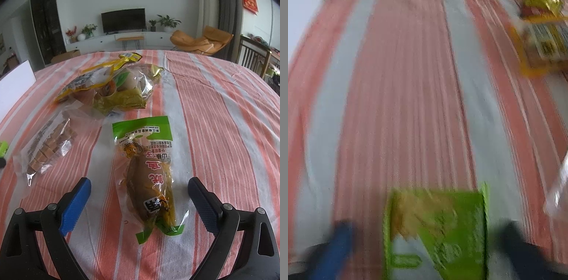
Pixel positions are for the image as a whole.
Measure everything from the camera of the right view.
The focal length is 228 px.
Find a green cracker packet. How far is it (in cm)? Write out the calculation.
Pixel: (436, 240)
Edge pixels: (382, 237), (487, 236)
Apparent span = √((487 − 382)² + (237 − 236)²) = 105 px
Actual span ≈ 5.1 cm
Distance = focal length × actual span / apparent span = 228 × 5.1 / 105 = 11.1 cm
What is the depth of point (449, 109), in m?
0.154
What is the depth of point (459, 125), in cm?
14.8
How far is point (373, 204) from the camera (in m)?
0.125
